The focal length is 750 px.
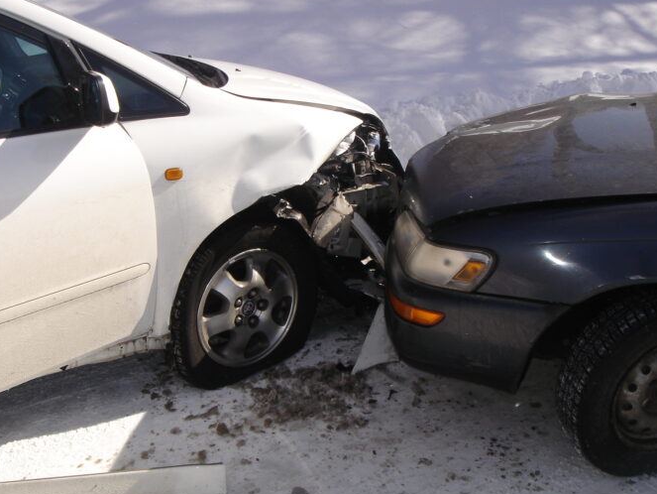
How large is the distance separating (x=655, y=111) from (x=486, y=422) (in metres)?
1.49

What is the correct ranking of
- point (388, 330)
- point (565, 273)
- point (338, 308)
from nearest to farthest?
1. point (565, 273)
2. point (388, 330)
3. point (338, 308)

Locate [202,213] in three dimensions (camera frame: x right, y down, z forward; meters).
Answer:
(-0.49, -0.13, 2.88)

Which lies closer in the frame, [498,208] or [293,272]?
[498,208]

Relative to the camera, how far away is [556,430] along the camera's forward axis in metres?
3.01

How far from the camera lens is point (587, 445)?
260 cm

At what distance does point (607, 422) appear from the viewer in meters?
2.56

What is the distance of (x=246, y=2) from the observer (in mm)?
7410

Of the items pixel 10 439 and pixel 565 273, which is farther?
pixel 10 439

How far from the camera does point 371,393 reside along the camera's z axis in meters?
3.23

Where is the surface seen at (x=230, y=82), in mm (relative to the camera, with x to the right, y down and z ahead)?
(-428, -715, 3245)

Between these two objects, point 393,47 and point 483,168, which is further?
point 393,47

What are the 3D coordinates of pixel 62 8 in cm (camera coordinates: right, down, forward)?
(-254, -228, 708)

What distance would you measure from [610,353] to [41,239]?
192 cm

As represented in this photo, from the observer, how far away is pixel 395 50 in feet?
22.6

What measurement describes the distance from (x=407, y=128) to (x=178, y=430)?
11.1ft

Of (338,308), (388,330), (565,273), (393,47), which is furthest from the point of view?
(393,47)

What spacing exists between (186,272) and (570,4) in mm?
6382

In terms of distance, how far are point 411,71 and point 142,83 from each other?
13.5 ft

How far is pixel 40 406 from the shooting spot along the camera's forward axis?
10.4 ft

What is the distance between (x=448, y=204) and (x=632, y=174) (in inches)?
24.9

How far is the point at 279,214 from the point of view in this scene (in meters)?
3.18

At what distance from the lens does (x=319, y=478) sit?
2.74 m
